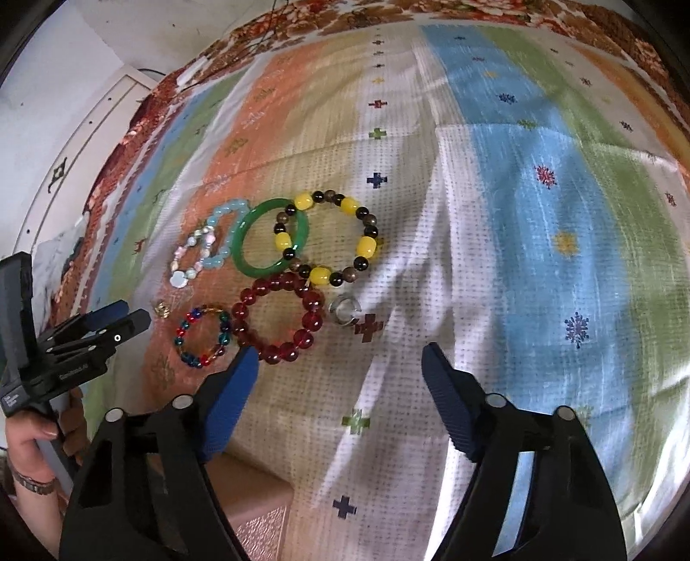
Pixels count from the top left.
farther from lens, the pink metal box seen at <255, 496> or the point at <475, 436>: the pink metal box seen at <255, 496>
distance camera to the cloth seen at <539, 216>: 0.143 meters
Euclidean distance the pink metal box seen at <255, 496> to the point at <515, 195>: 0.253 meters
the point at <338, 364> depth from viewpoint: 0.156 meters
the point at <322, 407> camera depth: 0.146 meters
